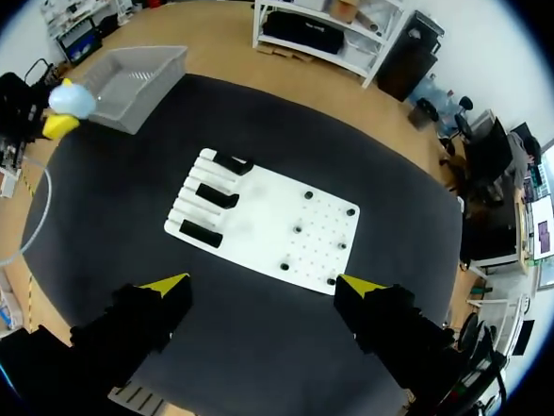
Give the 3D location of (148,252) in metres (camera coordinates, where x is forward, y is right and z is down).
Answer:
(0.272, -0.210, 0.073)

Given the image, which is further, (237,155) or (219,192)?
(237,155)

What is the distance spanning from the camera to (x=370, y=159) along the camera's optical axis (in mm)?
375

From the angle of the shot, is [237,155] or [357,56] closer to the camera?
[237,155]

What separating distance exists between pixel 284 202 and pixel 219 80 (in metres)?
0.330

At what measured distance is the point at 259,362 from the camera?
0.825 ft

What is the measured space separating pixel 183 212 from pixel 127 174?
154 millimetres

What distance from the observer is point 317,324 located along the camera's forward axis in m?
0.281

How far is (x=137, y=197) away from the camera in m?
0.292

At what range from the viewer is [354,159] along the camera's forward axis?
368mm

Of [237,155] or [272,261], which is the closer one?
[272,261]

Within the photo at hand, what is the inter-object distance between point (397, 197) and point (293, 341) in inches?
13.23

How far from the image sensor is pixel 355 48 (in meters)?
1.202

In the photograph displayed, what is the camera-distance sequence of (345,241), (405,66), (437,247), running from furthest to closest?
(405,66), (437,247), (345,241)

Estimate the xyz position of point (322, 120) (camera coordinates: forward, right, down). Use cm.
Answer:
(38.5, 9.7, -18.4)

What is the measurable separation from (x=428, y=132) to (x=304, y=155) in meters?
2.031

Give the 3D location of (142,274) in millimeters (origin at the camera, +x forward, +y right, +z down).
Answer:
(261, -220, 111)

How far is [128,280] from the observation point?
0.252 meters

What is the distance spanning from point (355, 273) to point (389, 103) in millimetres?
1901

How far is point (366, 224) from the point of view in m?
0.335

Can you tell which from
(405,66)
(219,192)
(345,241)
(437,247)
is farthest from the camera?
(405,66)

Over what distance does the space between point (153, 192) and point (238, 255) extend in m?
0.185

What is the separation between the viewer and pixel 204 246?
28.7 cm
